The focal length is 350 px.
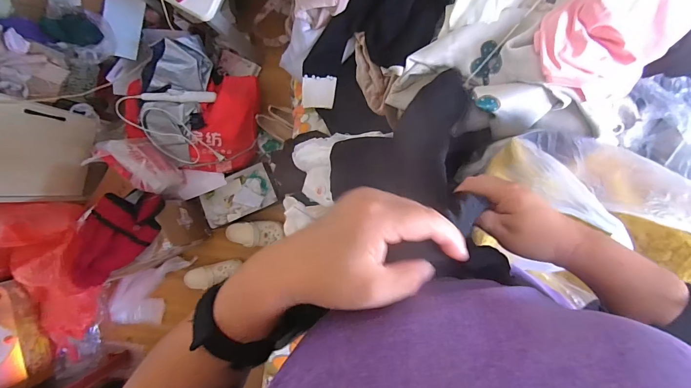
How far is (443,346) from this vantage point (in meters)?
0.198

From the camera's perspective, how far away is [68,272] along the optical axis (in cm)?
112.1

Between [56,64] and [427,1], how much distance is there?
1147 millimetres

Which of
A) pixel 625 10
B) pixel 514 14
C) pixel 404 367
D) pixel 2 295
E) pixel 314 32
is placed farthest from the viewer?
pixel 2 295

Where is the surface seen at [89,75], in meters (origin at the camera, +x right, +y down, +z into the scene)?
(-0.956, -0.442, 1.311)

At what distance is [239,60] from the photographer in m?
1.335

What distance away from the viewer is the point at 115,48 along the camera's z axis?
125.1 centimetres

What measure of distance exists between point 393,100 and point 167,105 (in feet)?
2.759

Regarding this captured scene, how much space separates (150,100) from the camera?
1203mm

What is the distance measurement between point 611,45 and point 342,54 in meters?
0.513

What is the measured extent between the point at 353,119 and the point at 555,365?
705 mm

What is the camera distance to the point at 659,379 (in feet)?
0.580

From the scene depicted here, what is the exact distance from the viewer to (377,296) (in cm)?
20.9

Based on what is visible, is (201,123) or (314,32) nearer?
(314,32)

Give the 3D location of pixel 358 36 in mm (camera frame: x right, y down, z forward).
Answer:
(30, -357, 794)

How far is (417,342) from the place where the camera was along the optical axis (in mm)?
201

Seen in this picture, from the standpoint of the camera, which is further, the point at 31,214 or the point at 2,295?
the point at 2,295

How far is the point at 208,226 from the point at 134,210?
0.295m

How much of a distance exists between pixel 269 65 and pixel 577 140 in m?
1.134

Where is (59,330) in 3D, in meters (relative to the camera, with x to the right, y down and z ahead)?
(-1.106, 0.530, 1.359)

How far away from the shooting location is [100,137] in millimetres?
1336

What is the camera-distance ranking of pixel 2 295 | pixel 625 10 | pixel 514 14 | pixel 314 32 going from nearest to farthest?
pixel 625 10
pixel 514 14
pixel 314 32
pixel 2 295
